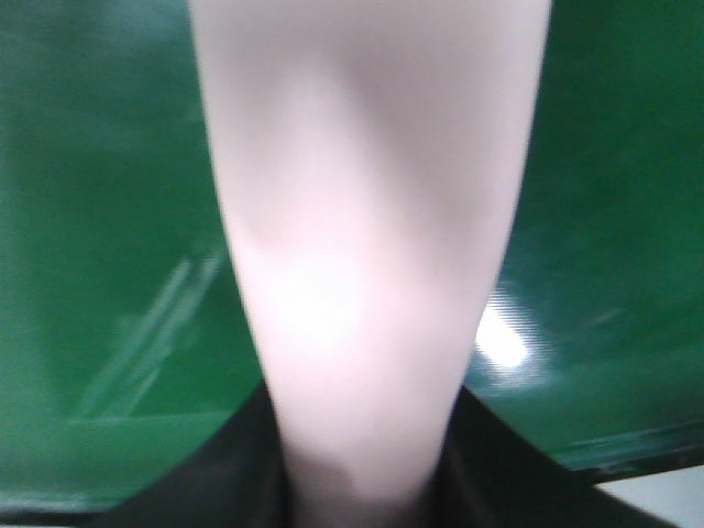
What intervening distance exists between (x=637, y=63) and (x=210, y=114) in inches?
4.22

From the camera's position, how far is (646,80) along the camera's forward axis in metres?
0.134

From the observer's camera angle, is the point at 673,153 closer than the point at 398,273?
No

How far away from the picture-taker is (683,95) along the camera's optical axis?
0.446 feet

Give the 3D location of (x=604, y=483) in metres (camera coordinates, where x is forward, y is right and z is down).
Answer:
(0.186, 0.085, 0.081)

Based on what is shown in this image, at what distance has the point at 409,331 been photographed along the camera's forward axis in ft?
0.256

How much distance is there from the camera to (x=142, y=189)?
14.9cm

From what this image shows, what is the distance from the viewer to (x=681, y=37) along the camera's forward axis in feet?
0.426

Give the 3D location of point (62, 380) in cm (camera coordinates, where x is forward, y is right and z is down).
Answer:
(18.2, -9.7, 4.5)

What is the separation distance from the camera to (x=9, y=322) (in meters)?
0.170

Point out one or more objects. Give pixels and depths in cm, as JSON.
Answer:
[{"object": "broom", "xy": [363, 220], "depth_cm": 7.2}]

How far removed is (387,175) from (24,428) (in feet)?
0.606

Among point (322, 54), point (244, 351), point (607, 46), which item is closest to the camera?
point (322, 54)

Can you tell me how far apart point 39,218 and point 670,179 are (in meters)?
0.173

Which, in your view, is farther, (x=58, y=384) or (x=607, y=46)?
(x=58, y=384)

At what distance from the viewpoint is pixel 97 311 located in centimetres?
16.8

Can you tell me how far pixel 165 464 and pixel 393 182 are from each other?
17.1 centimetres

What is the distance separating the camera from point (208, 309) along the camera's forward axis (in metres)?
0.168
